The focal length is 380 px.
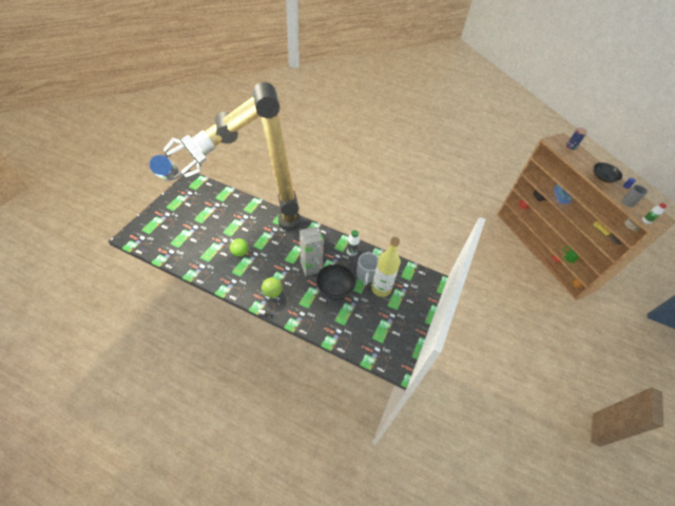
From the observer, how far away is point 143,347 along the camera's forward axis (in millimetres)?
2172

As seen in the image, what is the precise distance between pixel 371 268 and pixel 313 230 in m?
0.311

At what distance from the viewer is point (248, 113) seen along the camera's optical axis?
1222 millimetres

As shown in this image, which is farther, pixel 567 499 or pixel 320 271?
pixel 567 499

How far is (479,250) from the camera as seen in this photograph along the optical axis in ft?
9.033

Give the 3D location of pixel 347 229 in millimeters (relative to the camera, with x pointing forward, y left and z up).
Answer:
(2797, -73, 174)

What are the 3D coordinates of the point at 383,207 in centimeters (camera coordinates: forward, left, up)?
(295.5, -35.5, 35.5)

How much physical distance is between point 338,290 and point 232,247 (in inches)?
17.66

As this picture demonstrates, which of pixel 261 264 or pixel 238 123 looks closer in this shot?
pixel 238 123

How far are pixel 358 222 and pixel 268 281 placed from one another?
1.529 metres

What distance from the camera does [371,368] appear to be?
1.301 meters

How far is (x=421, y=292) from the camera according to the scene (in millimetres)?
1497

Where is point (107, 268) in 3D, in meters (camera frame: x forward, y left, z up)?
(2.471, 1.490, -0.099)

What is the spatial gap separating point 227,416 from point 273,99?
5.231 feet

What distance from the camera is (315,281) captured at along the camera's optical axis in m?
1.428

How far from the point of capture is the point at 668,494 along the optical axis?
1.886m

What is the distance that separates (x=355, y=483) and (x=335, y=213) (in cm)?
175.6

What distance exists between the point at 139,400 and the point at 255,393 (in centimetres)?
59.8

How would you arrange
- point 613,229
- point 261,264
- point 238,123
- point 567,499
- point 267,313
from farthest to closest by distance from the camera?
point 613,229 → point 567,499 → point 261,264 → point 267,313 → point 238,123

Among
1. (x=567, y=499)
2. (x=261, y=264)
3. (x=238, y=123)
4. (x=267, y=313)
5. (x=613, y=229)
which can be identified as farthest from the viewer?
(x=613, y=229)

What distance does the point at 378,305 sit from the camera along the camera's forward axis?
1.451 meters

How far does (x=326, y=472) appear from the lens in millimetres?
1853
